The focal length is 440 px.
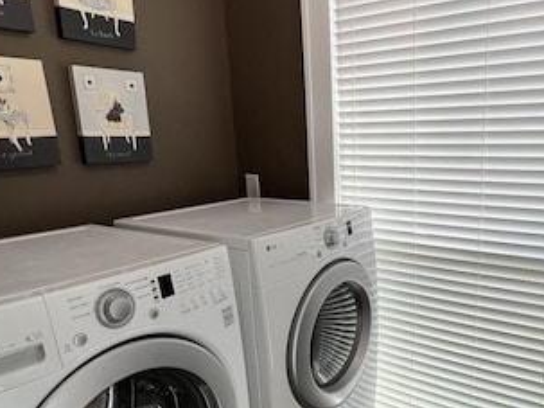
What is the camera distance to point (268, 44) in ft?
6.48

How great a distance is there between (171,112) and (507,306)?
1500 mm

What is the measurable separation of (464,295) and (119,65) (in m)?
1.49

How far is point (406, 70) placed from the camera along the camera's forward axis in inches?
59.5

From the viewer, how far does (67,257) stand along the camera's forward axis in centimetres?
115

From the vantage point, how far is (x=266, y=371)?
120 centimetres

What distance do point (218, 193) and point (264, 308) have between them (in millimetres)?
1033

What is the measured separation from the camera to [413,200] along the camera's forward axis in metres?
1.53

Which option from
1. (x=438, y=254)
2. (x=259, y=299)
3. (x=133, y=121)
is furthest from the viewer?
(x=133, y=121)

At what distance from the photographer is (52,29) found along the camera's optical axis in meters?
1.68

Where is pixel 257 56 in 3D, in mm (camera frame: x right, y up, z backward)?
(-24, 610, -2031)

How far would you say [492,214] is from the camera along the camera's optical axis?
51.9 inches

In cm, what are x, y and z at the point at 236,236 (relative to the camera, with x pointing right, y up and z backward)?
(-8, -9, -122)

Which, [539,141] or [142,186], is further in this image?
[142,186]

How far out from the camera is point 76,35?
171 centimetres

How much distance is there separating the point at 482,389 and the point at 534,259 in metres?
0.51

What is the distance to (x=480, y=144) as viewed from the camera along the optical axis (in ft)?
4.37

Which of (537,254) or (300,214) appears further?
(300,214)

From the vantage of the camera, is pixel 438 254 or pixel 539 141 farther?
pixel 438 254

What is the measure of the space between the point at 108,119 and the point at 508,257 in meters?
1.46

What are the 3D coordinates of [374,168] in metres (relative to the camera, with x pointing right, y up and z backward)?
(0.40, 0.13, -1.64)

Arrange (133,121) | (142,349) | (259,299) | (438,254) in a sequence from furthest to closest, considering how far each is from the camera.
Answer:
(133,121), (438,254), (259,299), (142,349)

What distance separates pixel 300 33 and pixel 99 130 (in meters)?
0.82
